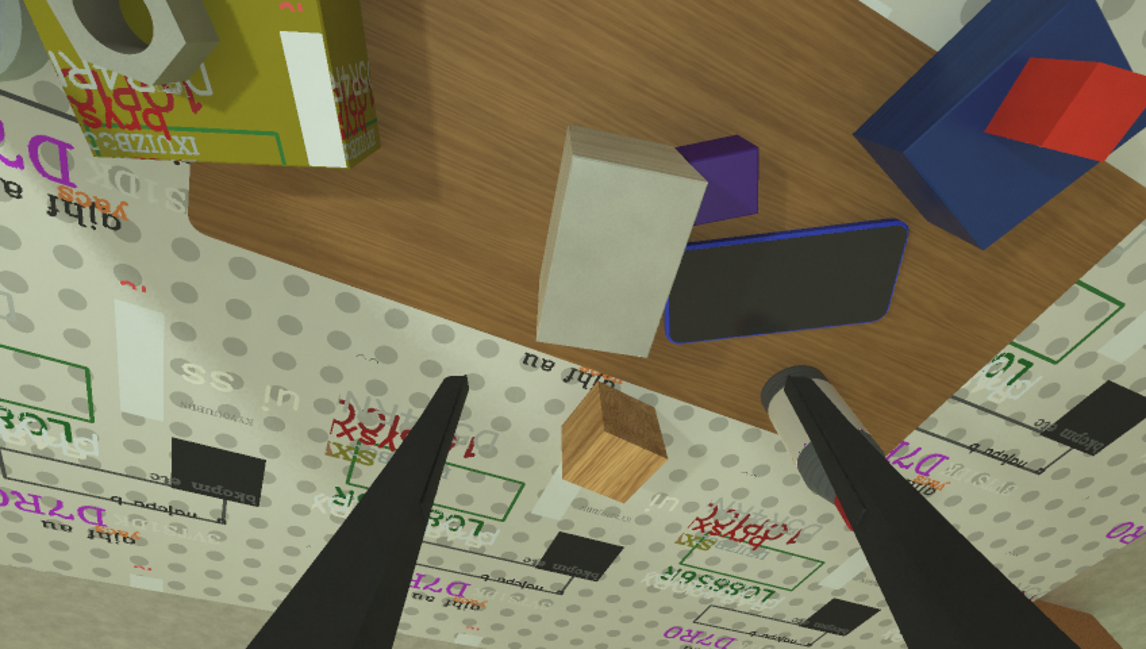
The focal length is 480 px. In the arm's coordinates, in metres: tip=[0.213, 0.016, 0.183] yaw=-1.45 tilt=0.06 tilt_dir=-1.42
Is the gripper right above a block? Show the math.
Block: pixel (614, 241)
Where the gripper would land: (598, 249)
Offset right in the image ~ 0.006 m
Offset up in the image ~ 0.003 m
Image right, in the arm's axes = (cos(yaw), sin(yaw)) = (cos(-1.45), sin(-1.45)) = (0.121, -0.993)
Image up, in the arm's axes = (-sin(yaw), cos(yaw)) = (0.993, 0.121)
Move = offset right * image right + offset up * image up = 0.006 * (0.121, -0.993) + 0.003 * (0.993, 0.121) = (0.004, -0.006) m
Target = tip + move = (0.213, 0.016) + (0.004, -0.006) = (0.217, 0.010) m
Distance to move = sqrt(0.004**2 + (-0.006)**2) = 0.007 m
Lined up (within 0.02 m)? 0.007 < 0.02, so yes
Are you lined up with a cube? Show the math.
Cube: pixel (725, 177)
Where the gripper would land: (598, 249)
Offset right in the image ~ 0.064 m
Offset up in the image ~ 0.019 m
Image right, in the arm's axes = (cos(yaw), sin(yaw)) = (cos(-1.45), sin(-1.45)) = (0.121, -0.993)
Image up, in the arm's axes = (-sin(yaw), cos(yaw)) = (0.993, 0.121)
Move = offset right * image right + offset up * image up = 0.064 * (0.121, -0.993) + 0.019 * (0.993, 0.121) = (0.027, -0.061) m
Target = tip + move = (0.213, 0.016) + (0.027, -0.061) = (0.240, -0.045) m
Distance to move = sqrt(0.027**2 + (-0.061)**2) = 0.067 m
Lined up (within 0.02 m)? 0.067 >= 0.02, so no
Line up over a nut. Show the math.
Nut: pixel (120, 45)
Where the gripper would land: (598, 249)
Offset right in the image ~ -0.172 m
Offset up in the image ~ 0.078 m
Image right, in the arm's axes = (cos(yaw), sin(yaw)) = (cos(-1.45), sin(-1.45)) = (0.121, -0.993)
Image up, in the arm's axes = (-sin(yaw), cos(yaw)) = (0.993, 0.121)
Move = offset right * image right + offset up * image up = -0.172 * (0.121, -0.993) + 0.078 * (0.993, 0.121) = (0.057, 0.180) m
Target = tip + move = (0.213, 0.016) + (0.057, 0.180) = (0.270, 0.196) m
Distance to move = sqrt(0.057**2 + 0.180**2) = 0.189 m
Already lined up (within 0.02 m)? 0.189 >= 0.02, so no
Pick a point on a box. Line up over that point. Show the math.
Box: pixel (239, 92)
Where the gripper would land: (598, 249)
Offset right in the image ~ -0.144 m
Offset up in the image ~ 0.061 m
Image right, in the arm's axes = (cos(yaw), sin(yaw)) = (cos(-1.45), sin(-1.45)) = (0.121, -0.993)
Image up, in the arm's axes = (-sin(yaw), cos(yaw)) = (0.993, 0.121)
Move = offset right * image right + offset up * image up = -0.144 * (0.121, -0.993) + 0.061 * (0.993, 0.121) = (0.043, 0.150) m
Target = tip + move = (0.213, 0.016) + (0.043, 0.150) = (0.256, 0.166) m
Distance to move = sqrt(0.043**2 + 0.150**2) = 0.156 m
Already lined up (within 0.02 m)? 0.156 >= 0.02, so no
